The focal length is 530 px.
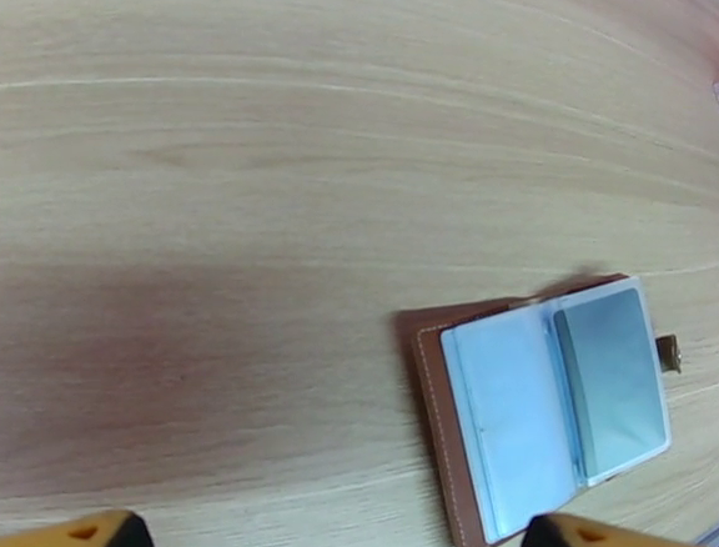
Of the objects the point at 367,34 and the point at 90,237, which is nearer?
the point at 90,237

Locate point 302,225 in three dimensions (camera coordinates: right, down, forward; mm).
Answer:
(-23, -20, 217)

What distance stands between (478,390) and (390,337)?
0.144 ft

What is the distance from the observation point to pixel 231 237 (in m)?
0.205

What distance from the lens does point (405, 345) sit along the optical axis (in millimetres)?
221

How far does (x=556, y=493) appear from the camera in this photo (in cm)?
21.7

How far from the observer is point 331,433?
200 millimetres

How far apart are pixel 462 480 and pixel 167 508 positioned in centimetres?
11.7

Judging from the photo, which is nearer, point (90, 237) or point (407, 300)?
point (90, 237)

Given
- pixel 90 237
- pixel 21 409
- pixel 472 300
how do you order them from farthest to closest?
1. pixel 472 300
2. pixel 90 237
3. pixel 21 409

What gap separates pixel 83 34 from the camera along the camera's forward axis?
0.658 feet

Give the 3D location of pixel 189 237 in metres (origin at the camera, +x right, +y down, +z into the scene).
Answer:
(-0.066, -0.014, 0.199)

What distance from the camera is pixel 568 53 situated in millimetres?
318

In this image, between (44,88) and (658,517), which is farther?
(658,517)

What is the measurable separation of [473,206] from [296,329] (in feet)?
0.352

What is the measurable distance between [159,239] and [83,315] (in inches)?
1.67

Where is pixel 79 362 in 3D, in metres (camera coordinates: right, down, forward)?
(-0.103, 0.033, 0.172)

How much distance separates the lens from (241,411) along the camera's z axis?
0.190m

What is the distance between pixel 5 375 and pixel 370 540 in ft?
0.519

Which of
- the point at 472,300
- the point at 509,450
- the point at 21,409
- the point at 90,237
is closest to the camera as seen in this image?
the point at 21,409

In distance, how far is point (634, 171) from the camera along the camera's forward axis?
1.025 feet

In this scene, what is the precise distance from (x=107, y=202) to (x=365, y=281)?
0.111 m

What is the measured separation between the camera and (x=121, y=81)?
0.202 metres
